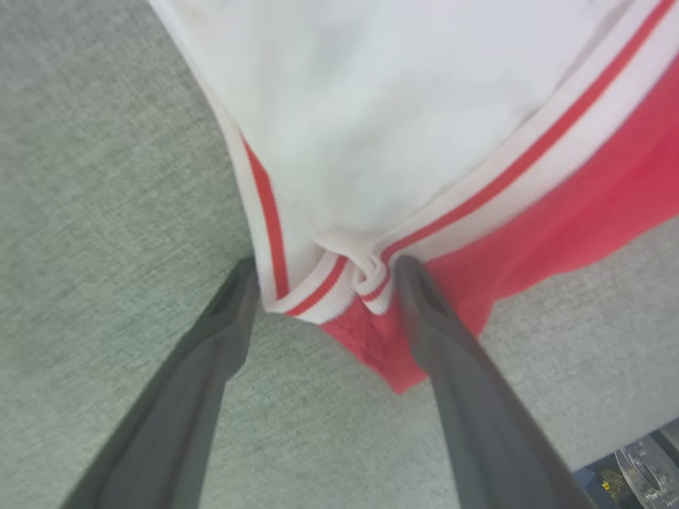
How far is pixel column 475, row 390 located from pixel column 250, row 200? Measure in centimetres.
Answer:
7
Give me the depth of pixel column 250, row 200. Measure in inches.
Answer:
3
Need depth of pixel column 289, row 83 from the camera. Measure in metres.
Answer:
0.08
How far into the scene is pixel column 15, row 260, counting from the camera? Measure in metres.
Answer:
0.09
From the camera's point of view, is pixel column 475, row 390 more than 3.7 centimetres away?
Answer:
yes
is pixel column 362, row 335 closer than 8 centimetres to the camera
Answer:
no
